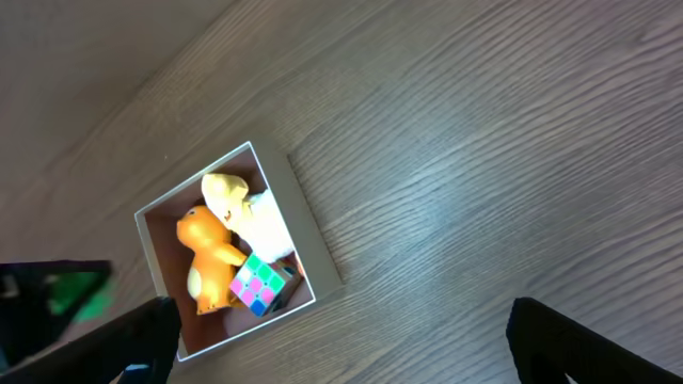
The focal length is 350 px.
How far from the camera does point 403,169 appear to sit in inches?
16.61

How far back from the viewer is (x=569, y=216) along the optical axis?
360 mm

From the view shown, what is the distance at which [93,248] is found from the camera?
1.921ft

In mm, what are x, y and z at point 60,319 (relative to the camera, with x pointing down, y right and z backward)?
(101, -218, -269)

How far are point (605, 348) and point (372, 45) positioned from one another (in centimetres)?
44.3

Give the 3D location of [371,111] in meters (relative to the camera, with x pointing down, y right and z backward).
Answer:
(-0.101, 0.043, -0.441)

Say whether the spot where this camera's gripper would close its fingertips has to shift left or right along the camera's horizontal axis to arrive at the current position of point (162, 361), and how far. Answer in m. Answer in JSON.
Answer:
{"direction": "left", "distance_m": 0.045}

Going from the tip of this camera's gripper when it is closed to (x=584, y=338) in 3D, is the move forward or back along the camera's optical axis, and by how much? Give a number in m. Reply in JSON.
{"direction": "back", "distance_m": 0.027}

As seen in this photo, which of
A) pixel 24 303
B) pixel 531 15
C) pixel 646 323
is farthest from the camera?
pixel 531 15

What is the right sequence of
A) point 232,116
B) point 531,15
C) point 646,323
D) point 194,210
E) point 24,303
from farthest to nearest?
point 232,116 → point 194,210 → point 531,15 → point 646,323 → point 24,303

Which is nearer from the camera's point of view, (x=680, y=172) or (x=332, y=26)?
(x=680, y=172)

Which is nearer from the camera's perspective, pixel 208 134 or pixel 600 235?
pixel 600 235

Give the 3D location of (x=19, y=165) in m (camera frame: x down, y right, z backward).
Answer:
(-0.045, -0.580, -0.625)

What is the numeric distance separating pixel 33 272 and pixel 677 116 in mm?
583

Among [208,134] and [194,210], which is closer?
[194,210]

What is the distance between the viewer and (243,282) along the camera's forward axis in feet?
1.360

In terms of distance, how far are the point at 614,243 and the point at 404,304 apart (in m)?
0.224

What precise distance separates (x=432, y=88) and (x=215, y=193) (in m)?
0.289

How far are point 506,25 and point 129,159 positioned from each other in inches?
23.16

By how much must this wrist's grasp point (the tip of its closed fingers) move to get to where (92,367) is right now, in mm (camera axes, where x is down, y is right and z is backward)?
(-1, -47, 29)

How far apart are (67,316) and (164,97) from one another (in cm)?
38.6

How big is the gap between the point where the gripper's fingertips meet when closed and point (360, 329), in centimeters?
35.5

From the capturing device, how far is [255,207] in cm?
41.0

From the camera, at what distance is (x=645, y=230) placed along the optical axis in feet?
1.106

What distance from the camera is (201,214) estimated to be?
0.446 m

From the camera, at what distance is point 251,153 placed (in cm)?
41.3

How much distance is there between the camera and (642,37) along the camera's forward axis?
35.2 centimetres
